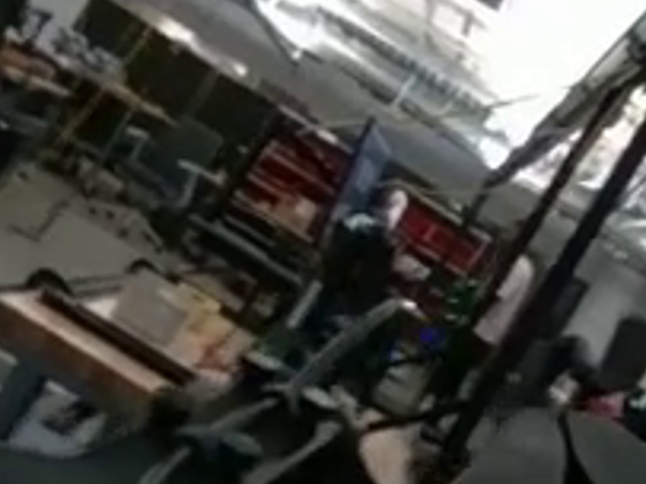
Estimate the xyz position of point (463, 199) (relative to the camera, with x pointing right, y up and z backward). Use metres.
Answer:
(0.737, 0.221, -5.322)

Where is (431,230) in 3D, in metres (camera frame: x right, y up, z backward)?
(0.543, 0.053, -5.059)

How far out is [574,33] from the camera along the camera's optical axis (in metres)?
5.081

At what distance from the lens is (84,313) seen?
188.8 cm

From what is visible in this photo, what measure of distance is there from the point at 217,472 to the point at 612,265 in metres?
5.162

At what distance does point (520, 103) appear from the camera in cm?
520.4

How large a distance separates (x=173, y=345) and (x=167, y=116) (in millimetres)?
3795

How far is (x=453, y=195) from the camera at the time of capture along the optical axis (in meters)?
5.354

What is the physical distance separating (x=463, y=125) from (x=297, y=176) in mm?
1009

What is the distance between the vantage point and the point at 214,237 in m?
3.325

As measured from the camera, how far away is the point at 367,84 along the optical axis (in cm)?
543.2

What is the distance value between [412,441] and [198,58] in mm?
3862

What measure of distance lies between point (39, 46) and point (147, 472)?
229.64 inches

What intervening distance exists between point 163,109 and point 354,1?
116.7 centimetres

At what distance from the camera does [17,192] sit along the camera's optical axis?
6.060 metres

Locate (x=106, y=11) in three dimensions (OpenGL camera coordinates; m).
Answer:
(-1.122, 1.222, -5.758)

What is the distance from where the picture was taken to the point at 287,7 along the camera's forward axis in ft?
18.071

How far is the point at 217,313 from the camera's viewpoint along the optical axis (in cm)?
228.7

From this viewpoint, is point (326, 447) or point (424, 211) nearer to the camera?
point (326, 447)
